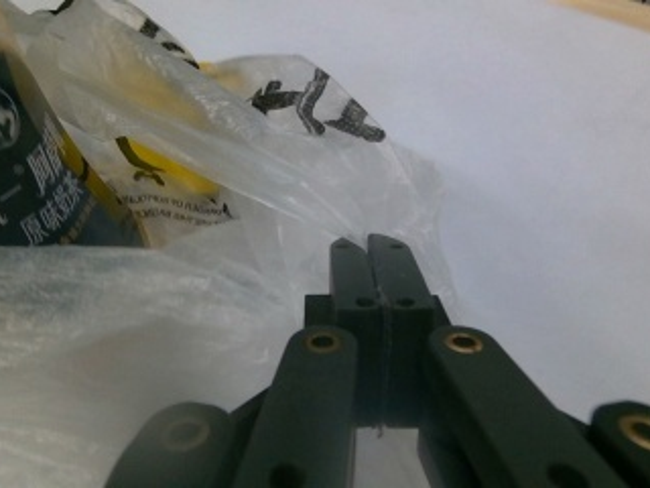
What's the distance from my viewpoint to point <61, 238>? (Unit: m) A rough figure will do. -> 0.09 m
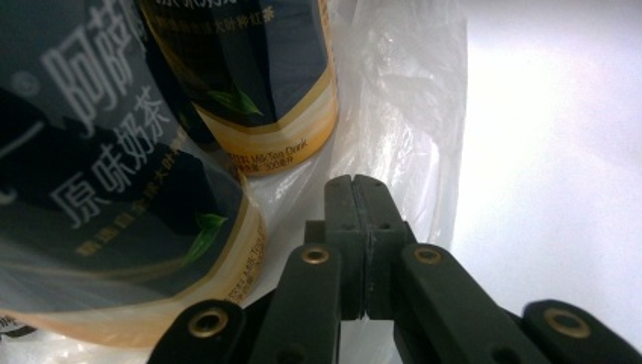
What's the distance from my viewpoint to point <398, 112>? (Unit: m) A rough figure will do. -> 0.13 m
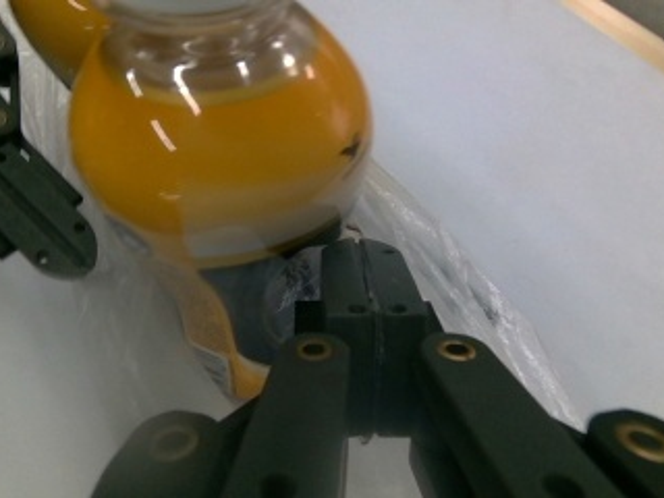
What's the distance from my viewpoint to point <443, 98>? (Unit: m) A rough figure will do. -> 0.28 m
